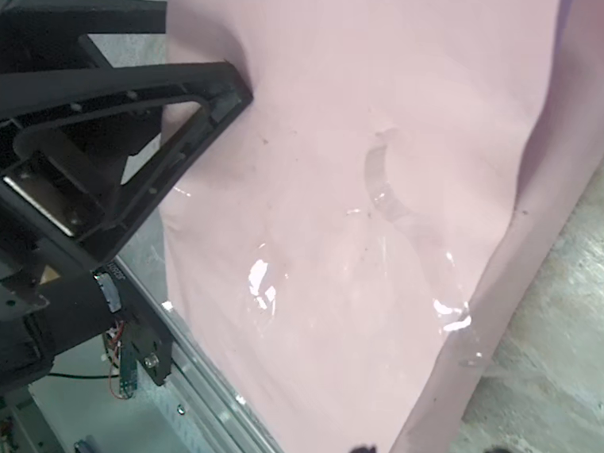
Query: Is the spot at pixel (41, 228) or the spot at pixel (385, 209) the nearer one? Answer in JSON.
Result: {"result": "spot at pixel (385, 209)"}
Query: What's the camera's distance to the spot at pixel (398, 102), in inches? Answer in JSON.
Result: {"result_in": 4.7}
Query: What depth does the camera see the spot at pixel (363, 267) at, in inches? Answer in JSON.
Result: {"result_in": 6.5}
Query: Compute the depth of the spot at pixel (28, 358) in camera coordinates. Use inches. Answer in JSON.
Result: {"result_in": 20.5}
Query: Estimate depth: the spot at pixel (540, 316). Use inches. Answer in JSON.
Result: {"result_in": 8.2}
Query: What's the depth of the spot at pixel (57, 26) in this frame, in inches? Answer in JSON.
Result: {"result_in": 8.4}
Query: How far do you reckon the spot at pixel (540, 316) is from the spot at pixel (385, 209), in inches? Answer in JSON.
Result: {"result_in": 4.1}
